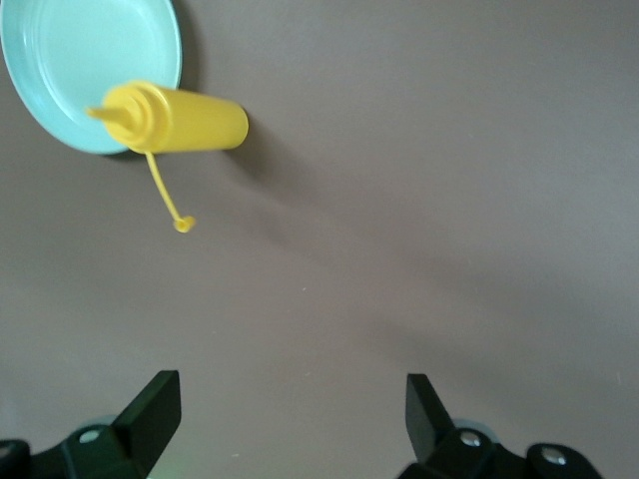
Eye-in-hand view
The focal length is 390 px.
**Question:** sideways and vertical correction to aim the gripper at the yellow squeeze bottle?
**Answer:** left: 0.098 meters / up: 0.128 meters

**Question:** How much reach is still needed along the approach axis to get level with the mint-green plate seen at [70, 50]?
**Answer:** 0.263 meters

**Question:** I'm trying to aim at the mint-green plate — tell me the sideways and up/down shift.
**Answer:** left: 0.247 meters / up: 0.229 meters

